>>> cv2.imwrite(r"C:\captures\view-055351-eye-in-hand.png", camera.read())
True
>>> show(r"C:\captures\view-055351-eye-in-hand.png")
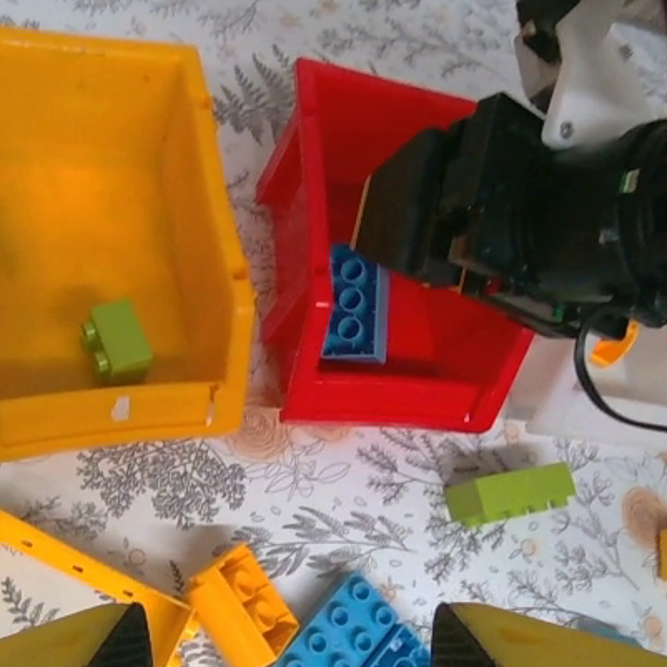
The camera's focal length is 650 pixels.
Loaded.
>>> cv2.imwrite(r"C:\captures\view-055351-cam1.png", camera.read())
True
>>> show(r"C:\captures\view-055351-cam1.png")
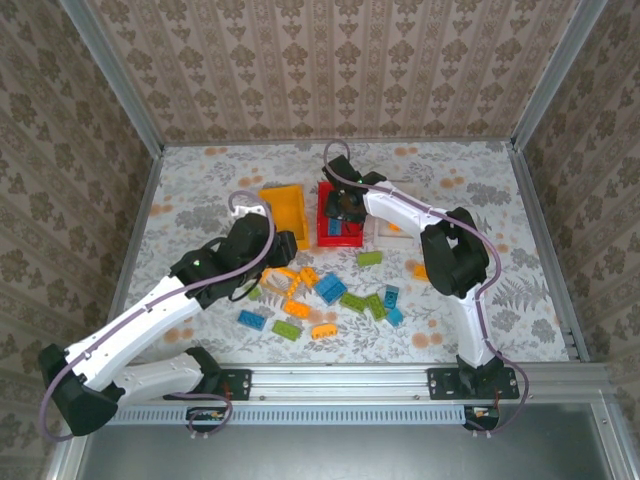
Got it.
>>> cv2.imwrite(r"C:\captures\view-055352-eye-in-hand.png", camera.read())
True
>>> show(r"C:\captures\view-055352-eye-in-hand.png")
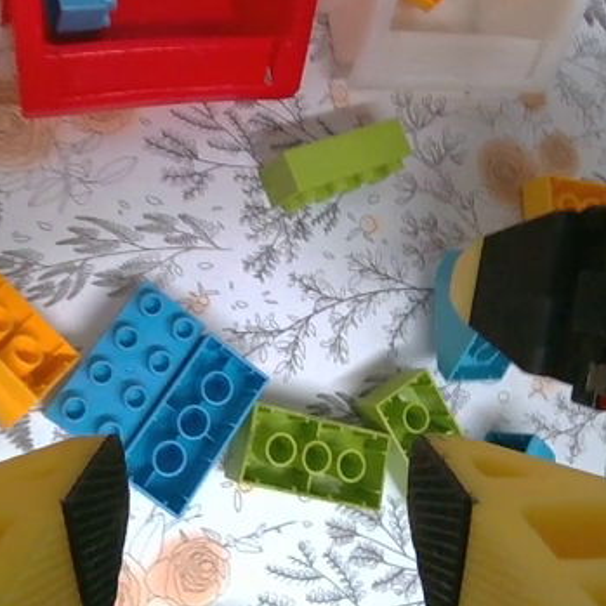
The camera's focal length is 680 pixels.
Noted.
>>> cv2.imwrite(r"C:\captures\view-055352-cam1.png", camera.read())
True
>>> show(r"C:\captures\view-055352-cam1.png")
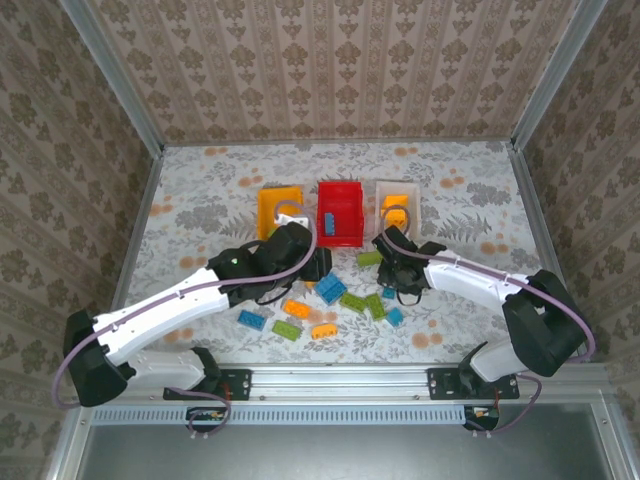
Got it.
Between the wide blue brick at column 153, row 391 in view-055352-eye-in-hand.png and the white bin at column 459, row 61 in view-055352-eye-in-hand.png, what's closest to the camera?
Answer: Closer: the wide blue brick
